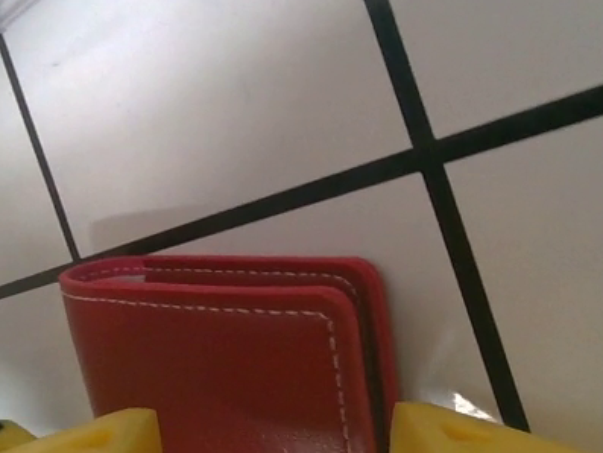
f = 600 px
Is the spot at (126, 55) less than 57 mm out from the lens? Answer yes or no. No
Please determine how far apart the spot at (101, 329) and the spot at (216, 444) are. In millimeters, please. 34
Tell me the distance between the spot at (126, 55) and the spot at (363, 134). In millimeters, please. 58
How distant is the spot at (116, 91) from the spot at (410, 221)? In millimeters, please. 72
